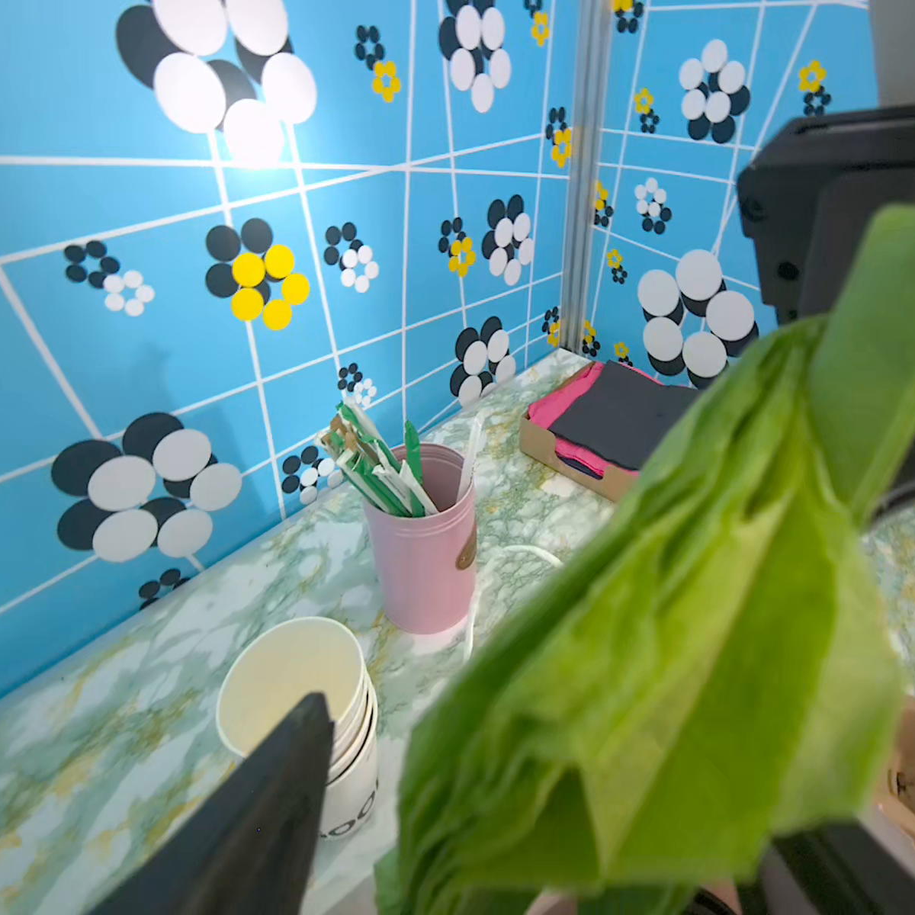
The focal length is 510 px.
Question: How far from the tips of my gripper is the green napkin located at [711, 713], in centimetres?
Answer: about 4.8 centimetres

